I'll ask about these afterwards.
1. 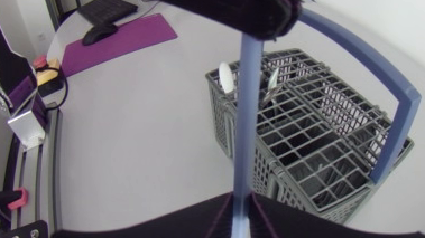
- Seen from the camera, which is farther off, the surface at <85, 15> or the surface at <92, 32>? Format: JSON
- {"estimate": "surface at <85, 15>"}
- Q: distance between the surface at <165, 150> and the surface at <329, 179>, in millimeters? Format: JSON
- {"estimate_mm": 257}
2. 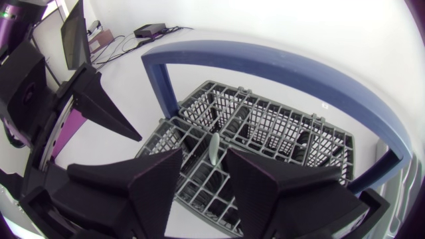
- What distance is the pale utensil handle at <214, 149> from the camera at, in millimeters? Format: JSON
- {"estimate_mm": 128}
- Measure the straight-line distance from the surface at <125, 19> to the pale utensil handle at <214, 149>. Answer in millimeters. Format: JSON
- {"estimate_mm": 1562}
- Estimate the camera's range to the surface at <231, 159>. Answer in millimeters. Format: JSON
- {"estimate_mm": 118}
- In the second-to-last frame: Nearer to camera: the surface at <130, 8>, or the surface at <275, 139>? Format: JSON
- {"estimate": "surface at <275, 139>"}
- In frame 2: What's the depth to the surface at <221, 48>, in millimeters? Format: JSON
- {"estimate_mm": 67}
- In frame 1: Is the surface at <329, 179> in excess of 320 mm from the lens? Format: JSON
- {"estimate": false}
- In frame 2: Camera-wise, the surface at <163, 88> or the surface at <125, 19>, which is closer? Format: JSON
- {"estimate": "surface at <163, 88>"}
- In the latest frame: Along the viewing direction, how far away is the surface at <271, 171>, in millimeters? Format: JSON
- {"estimate_mm": 65}
